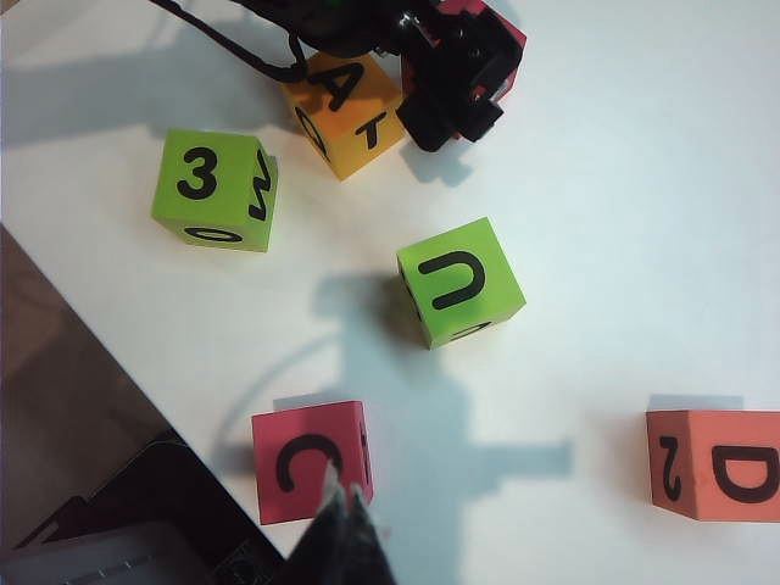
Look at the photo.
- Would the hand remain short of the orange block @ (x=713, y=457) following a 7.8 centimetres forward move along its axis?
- yes
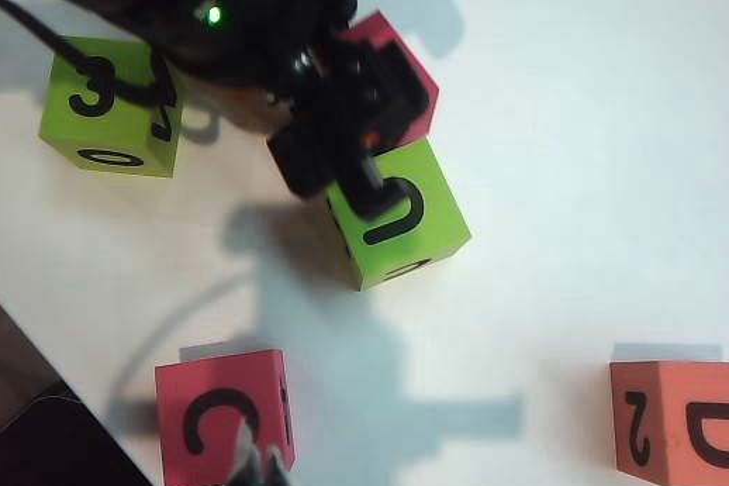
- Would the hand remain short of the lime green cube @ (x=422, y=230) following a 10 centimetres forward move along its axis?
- yes
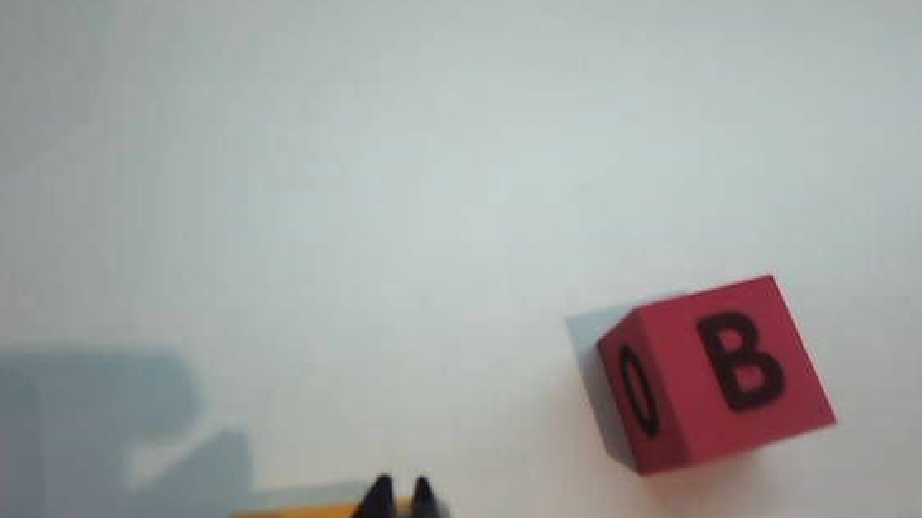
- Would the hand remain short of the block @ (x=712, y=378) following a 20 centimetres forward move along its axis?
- no
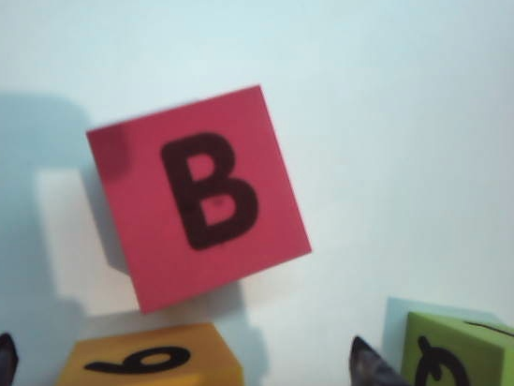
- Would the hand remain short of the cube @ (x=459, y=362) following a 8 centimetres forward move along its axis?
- no
